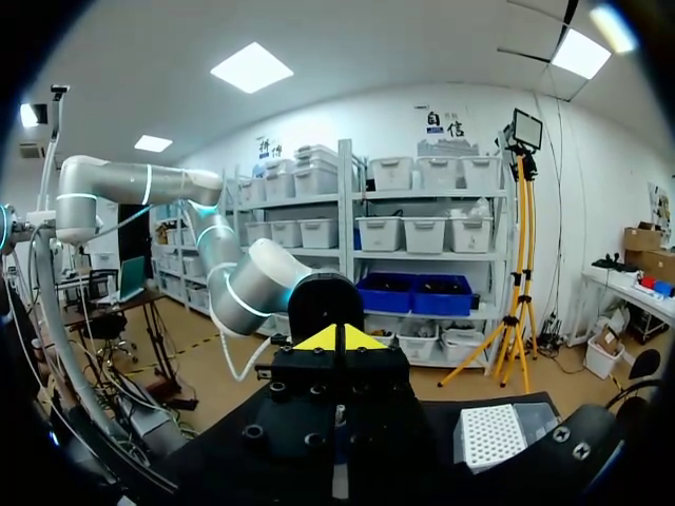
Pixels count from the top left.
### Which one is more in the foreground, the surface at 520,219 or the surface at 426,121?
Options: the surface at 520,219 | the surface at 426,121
the surface at 520,219

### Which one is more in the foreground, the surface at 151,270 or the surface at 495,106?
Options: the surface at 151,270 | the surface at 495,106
the surface at 495,106

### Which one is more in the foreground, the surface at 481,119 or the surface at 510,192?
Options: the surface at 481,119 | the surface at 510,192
the surface at 510,192

